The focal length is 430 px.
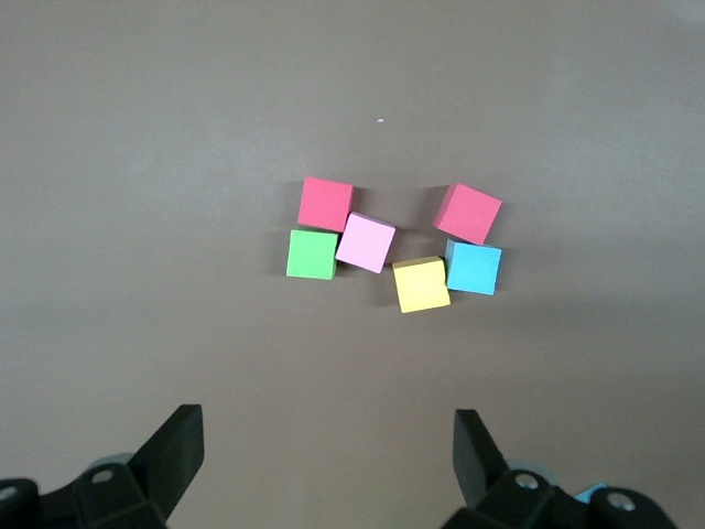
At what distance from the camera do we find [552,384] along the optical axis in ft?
2.020

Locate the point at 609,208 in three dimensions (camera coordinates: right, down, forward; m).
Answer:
(0.344, -0.082, 0.575)

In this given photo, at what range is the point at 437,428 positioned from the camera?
635 mm

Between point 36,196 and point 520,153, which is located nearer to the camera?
point 520,153

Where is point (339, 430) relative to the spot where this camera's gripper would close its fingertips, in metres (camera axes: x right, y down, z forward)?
(-0.014, 0.181, 0.480)

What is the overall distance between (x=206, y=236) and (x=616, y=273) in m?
0.577

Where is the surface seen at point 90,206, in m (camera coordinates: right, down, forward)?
(-0.382, -0.090, 0.610)

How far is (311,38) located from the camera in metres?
0.561

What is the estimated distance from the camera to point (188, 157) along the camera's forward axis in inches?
23.33

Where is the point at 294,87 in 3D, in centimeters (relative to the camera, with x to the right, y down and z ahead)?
(-8.2, -24.4, 57.1)

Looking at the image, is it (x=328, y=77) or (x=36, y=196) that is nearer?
(x=328, y=77)

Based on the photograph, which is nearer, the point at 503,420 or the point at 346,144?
the point at 346,144

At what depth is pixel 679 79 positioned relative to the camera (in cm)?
54.6

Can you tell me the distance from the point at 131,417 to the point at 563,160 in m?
0.736

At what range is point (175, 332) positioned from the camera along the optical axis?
633mm

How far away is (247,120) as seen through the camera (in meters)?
0.581

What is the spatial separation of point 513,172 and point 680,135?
21.8 centimetres

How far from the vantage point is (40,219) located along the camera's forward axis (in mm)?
617

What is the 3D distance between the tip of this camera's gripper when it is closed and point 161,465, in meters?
0.064

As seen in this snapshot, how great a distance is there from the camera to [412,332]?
615 mm

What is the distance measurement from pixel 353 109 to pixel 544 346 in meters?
0.426

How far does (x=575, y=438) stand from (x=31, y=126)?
0.904 meters

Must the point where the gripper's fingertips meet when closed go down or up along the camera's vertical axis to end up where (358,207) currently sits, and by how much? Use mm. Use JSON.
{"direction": "up", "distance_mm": 147}

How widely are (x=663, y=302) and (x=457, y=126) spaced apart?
1.240 feet

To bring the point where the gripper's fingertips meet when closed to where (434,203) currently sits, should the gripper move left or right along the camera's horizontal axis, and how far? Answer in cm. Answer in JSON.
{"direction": "right", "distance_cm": 11.8}
